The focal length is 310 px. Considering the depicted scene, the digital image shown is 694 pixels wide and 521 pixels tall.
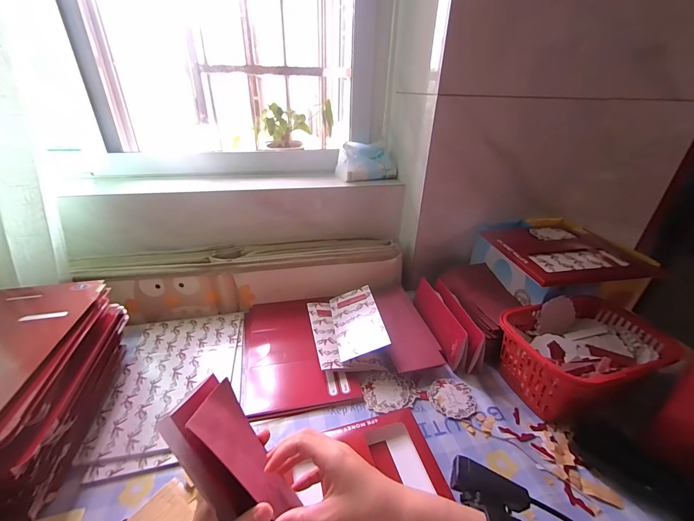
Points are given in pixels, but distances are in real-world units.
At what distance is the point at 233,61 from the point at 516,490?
1111 millimetres

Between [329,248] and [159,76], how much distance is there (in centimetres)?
71.6

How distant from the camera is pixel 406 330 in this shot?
572 millimetres

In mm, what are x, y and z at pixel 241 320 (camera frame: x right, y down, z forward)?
(-211, 120, 620)

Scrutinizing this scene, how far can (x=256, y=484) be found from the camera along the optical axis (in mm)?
277

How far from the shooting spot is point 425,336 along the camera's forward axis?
0.567m

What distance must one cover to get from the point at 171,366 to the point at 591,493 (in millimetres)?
610

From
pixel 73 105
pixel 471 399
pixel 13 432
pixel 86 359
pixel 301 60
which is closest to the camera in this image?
pixel 13 432

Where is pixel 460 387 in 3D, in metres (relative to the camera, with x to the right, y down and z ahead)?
(0.184, 0.205, 0.500)

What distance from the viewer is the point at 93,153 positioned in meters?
0.700

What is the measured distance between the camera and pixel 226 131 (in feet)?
3.199

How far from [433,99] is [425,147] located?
8.5cm

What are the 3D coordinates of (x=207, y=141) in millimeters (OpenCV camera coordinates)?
(-438, -375, 973)

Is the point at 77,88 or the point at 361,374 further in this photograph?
the point at 77,88

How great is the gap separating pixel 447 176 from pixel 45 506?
2.510 feet

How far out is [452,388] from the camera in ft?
1.626

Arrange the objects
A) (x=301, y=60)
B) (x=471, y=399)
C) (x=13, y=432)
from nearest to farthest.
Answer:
(x=13, y=432) < (x=471, y=399) < (x=301, y=60)

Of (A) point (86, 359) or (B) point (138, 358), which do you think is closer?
(A) point (86, 359)

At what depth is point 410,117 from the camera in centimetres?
65.4

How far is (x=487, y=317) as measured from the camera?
54.9 cm

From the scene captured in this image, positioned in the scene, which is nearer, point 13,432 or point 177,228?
point 13,432

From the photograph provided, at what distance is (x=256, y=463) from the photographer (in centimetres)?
29.9

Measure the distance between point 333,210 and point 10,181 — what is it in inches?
27.28
